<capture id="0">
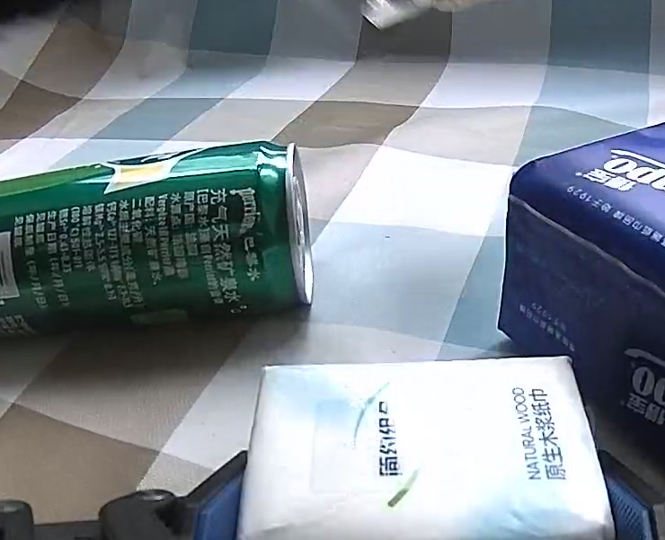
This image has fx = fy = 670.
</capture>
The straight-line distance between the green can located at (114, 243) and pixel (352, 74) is 26 centimeters.
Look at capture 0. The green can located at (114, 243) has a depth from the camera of 20 centimeters.
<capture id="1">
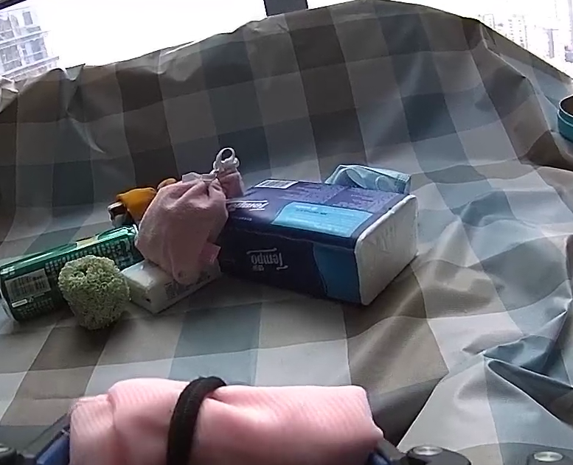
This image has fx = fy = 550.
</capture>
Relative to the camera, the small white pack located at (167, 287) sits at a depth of 45 centimeters.
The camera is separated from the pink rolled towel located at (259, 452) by 10 centimeters.
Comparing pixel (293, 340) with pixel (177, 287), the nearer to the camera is pixel (293, 340).
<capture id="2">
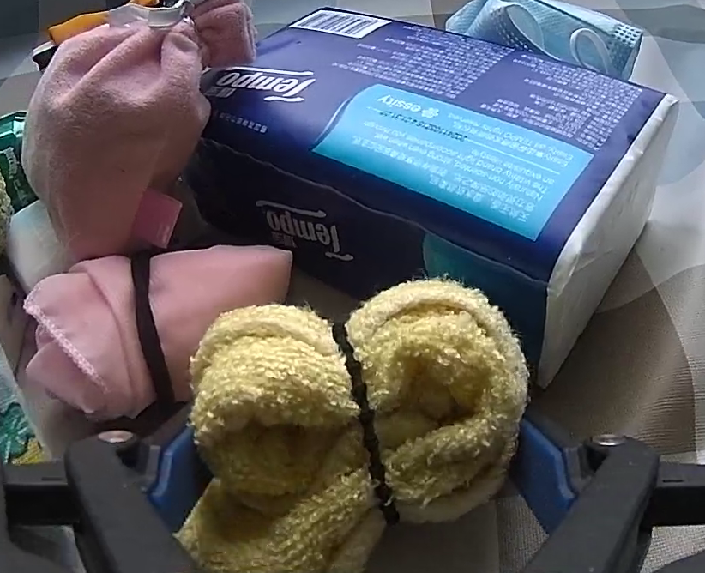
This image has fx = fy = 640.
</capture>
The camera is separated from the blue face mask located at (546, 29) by 22 centimeters.
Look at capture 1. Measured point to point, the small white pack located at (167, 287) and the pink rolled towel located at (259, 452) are 36 centimeters apart.
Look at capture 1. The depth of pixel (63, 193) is 73 centimeters.
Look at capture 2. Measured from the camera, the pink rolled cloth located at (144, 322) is 18 centimeters away.
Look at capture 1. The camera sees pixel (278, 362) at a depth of 37 centimeters.
